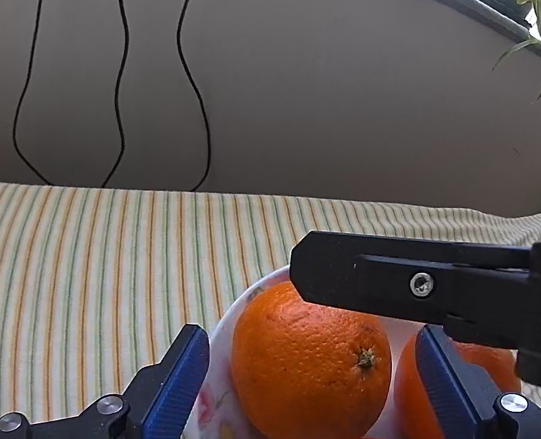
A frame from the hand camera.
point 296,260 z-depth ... 97 millimeters
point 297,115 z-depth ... 415 millimeters
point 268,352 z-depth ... 120 millimeters
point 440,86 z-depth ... 410 millimeters
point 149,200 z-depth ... 239 millimeters
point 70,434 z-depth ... 66 millimeters
